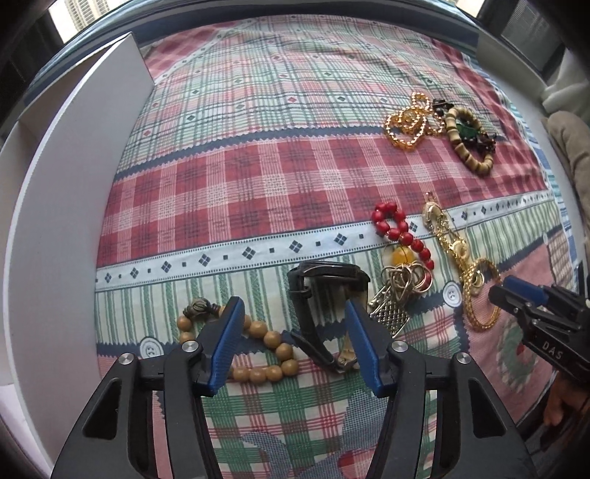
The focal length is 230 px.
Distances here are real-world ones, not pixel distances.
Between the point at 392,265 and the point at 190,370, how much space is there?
0.14 meters

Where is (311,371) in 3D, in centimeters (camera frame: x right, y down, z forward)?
(1.2, 8.6, 13.7)

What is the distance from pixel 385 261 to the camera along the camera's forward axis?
6.22 inches

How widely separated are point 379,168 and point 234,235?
0.13m

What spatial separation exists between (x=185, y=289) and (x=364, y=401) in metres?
0.15

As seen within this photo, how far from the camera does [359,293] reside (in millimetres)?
140

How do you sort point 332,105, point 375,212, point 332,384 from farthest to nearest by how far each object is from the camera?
point 332,105 → point 375,212 → point 332,384

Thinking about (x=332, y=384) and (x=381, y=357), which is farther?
(x=332, y=384)

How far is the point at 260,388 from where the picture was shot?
0.13 m

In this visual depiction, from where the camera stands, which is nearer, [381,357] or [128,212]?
[381,357]

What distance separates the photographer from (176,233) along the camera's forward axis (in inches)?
6.25

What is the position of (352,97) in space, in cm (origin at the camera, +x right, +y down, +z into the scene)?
(6.4, -16.0, 20.5)

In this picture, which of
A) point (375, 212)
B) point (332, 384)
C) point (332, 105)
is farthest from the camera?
point (332, 105)

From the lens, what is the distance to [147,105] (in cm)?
20.0

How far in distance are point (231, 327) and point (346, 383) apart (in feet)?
0.33

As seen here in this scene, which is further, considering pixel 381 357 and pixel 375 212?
pixel 375 212

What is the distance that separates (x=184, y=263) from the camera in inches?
6.02

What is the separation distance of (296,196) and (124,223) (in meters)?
0.15

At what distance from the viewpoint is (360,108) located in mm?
200

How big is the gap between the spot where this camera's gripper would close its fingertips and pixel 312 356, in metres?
0.04

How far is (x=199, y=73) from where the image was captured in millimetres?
214

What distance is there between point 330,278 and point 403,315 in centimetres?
6.4

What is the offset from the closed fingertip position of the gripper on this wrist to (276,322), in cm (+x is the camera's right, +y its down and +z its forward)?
(-1.1, 1.8, 1.5)

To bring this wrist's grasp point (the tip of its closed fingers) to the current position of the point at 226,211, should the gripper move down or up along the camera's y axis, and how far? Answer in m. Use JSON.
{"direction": "up", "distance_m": 0.059}

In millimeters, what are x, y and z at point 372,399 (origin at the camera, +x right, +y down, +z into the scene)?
(59, 114, 131)

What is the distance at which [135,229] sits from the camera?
159 mm

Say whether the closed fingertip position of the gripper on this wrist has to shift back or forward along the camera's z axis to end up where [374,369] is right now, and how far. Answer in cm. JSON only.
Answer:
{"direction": "back", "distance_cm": 6.4}
